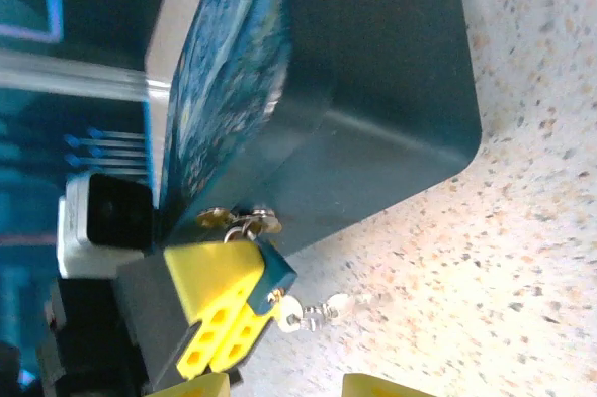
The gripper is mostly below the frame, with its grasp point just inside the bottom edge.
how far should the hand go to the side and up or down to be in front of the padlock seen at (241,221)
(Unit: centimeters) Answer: Left 1.8 cm; up 0.6 cm
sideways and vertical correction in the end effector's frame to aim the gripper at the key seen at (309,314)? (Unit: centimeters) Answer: Right 1.0 cm; down 2.3 cm
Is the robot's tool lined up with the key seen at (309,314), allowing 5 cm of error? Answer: Yes
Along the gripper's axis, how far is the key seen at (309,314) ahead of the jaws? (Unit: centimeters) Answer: 6.3 cm
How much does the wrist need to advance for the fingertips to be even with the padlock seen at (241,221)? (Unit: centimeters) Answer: 8.9 cm
